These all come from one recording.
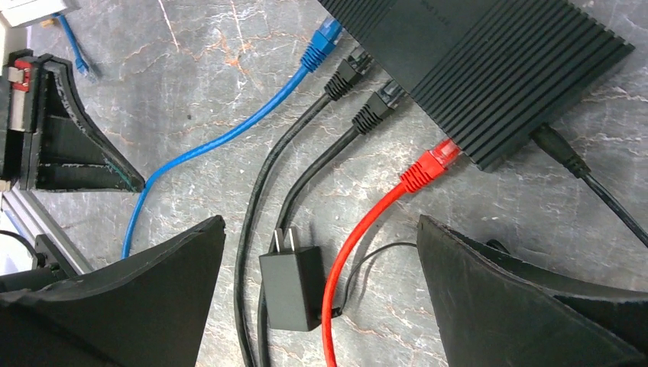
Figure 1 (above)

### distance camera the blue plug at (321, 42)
20 centimetres

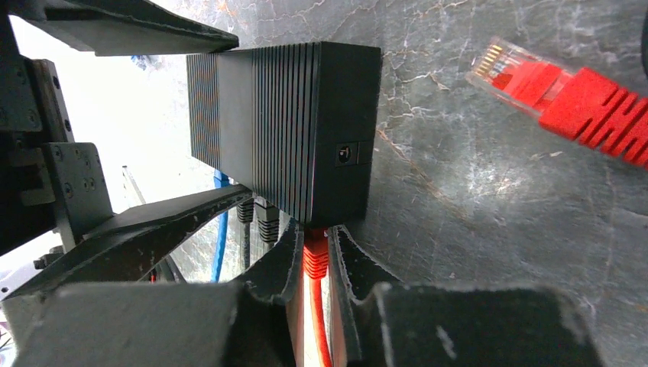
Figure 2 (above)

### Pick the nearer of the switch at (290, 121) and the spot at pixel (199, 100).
the switch at (290, 121)

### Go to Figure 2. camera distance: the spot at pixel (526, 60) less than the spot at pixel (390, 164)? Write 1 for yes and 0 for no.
1

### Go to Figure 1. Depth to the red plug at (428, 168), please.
16 centimetres

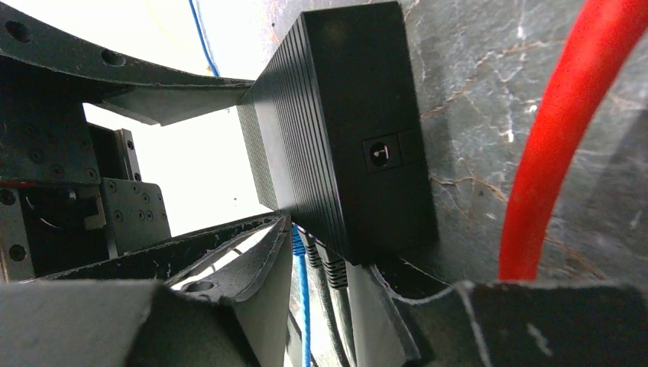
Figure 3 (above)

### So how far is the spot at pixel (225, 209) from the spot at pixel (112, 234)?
63 centimetres

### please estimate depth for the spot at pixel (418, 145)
9 centimetres

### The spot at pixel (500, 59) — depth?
6 centimetres

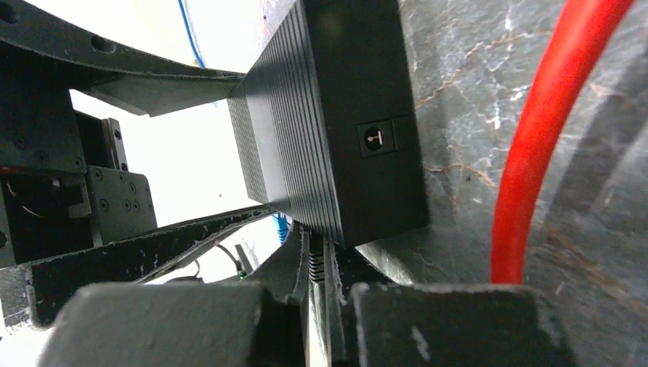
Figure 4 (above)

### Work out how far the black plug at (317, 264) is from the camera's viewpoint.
9 centimetres

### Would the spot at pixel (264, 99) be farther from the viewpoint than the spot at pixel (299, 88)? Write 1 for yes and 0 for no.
1

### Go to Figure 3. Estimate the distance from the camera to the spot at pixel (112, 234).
15 centimetres

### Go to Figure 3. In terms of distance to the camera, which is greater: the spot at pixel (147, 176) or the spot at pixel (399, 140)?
the spot at pixel (147, 176)

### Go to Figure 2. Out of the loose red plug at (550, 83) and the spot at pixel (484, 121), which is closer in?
the loose red plug at (550, 83)

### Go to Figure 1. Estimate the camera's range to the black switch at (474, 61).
14 centimetres

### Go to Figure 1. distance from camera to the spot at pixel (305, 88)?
22 centimetres

